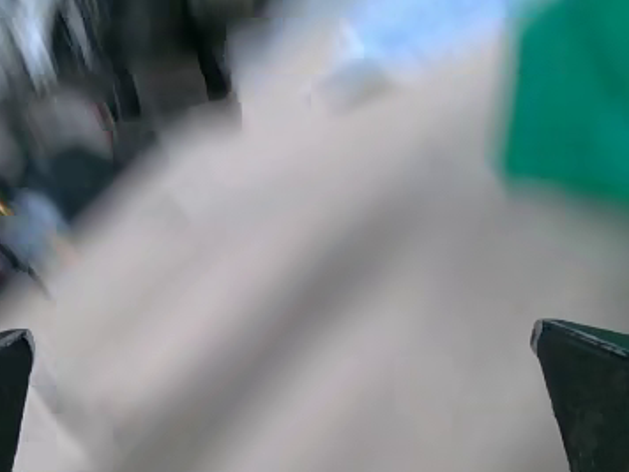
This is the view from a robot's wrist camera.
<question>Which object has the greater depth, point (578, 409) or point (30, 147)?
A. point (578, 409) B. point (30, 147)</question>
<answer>B</answer>
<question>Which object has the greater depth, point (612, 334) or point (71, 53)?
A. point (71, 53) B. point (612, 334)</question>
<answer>A</answer>
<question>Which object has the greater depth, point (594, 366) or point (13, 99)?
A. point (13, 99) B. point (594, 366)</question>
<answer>A</answer>
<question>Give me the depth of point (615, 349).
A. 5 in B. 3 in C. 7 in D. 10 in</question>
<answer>B</answer>
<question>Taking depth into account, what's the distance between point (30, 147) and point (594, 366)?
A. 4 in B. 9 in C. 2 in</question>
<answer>B</answer>
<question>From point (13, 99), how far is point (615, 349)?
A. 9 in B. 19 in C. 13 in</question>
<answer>A</answer>
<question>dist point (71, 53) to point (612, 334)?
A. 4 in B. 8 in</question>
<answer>B</answer>
